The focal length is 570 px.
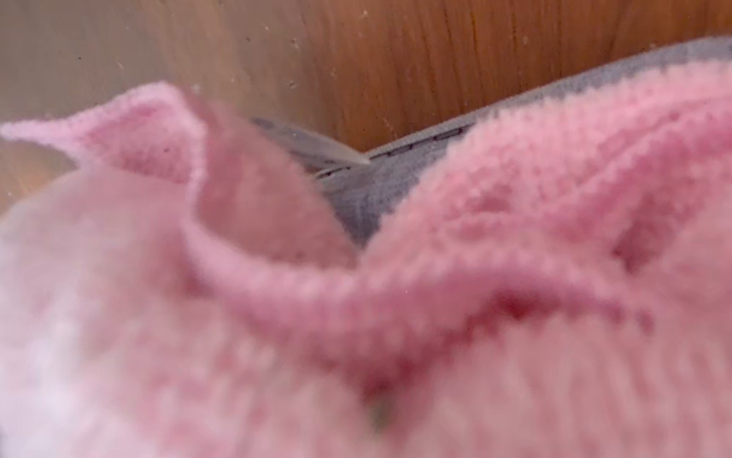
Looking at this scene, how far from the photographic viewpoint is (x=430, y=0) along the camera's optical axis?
0.11 meters

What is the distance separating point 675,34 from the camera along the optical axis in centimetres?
8.3

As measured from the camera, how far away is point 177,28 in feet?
0.54

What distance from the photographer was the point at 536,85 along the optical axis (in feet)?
0.34

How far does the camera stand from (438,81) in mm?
120

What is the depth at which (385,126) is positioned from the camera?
0.14 metres

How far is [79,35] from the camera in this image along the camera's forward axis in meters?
0.20

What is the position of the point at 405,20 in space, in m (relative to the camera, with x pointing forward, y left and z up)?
(0.116, -0.008, 0.040)

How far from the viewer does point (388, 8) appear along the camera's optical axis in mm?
117

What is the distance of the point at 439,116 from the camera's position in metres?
0.12
